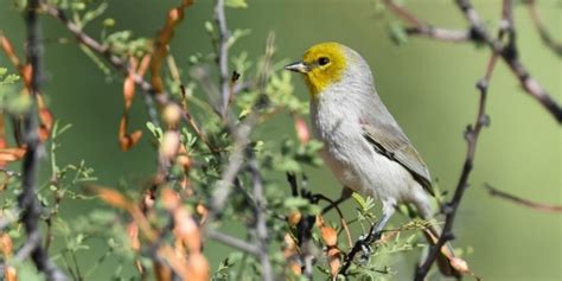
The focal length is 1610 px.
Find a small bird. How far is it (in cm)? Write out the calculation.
Position in the image: (363, 135)
Edge pixels: (311, 48), (448, 273)
Apparent size = √((448 − 311)² + (273 − 48)²) = 263 px
Physical size ≈ 9.8 cm
Depth = focal length × physical size / apparent size = 1610 × 9.8 / 263 = 60.0 cm
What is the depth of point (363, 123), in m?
0.598
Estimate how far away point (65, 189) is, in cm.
35.2
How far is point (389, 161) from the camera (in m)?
0.605
